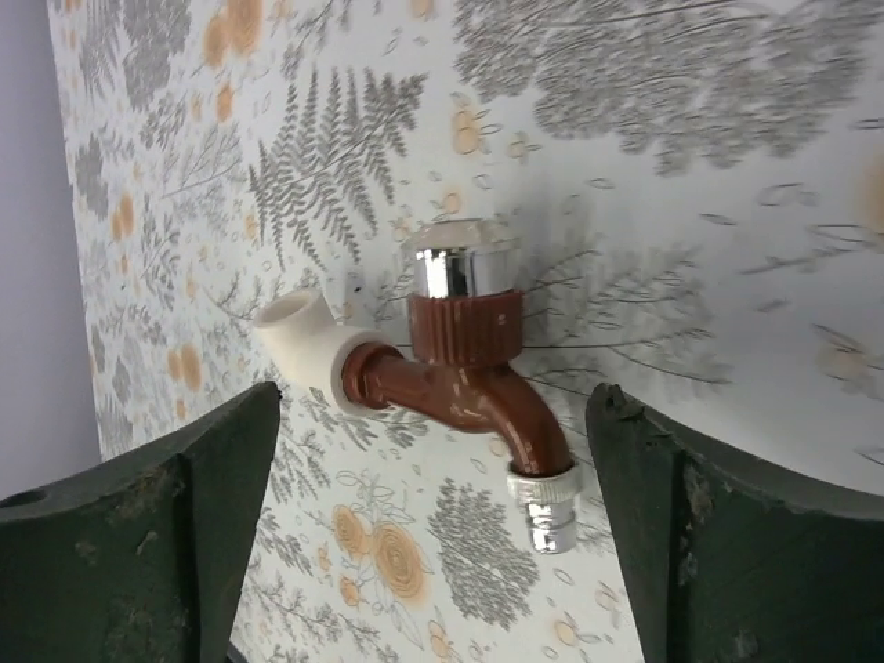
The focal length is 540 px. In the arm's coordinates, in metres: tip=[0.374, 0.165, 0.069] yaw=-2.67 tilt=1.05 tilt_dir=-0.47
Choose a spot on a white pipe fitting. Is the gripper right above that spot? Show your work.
White pipe fitting: at (308, 346)
Spot straight below the gripper: (475, 387)
Gap right in the image ≈ -0.085 m
Gap up in the image ≈ 0.005 m
Image right, in the arm's axes = (cos(yaw), sin(yaw)) = (cos(-2.67), sin(-2.67)) = (-0.891, -0.454)
Image up, in the arm's axes = (-sin(yaw), cos(yaw)) = (0.454, -0.891)
Move = gap right × image right + gap up × image up = -0.085 × (-0.891, -0.454) + 0.005 × (0.454, -0.891) = (0.078, 0.034) m
Target = tip + move = (0.374, 0.165) + (0.078, 0.034) = (0.452, 0.199) m
Length of the move = √(0.078² + 0.034²) = 0.085 m
Lined up (within 0.02 m)? 0.085 ≥ 0.02, so no
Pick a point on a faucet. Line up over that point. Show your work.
Faucet: at (462, 383)
Spot straight below the gripper: (475, 387)
Gap right in the image ≈ -0.004 m
Gap up in the image ≈ 0.001 m
Image right, in the arm's axes = (cos(yaw), sin(yaw)) = (cos(-2.67), sin(-2.67)) = (-0.891, -0.454)
Image up, in the arm's axes = (-sin(yaw), cos(yaw)) = (0.454, -0.891)
Move = gap right × image right + gap up × image up = -0.004 × (-0.891, -0.454) + 0.001 × (0.454, -0.891) = (0.004, 0.001) m
Target = tip + move = (0.374, 0.165) + (0.004, 0.001) = (0.378, 0.166) m
Length of the move = √(0.004² + 0.001²) = 0.004 m
Lined up already (within 0.02 m)? 0.004 < 0.02, so yes
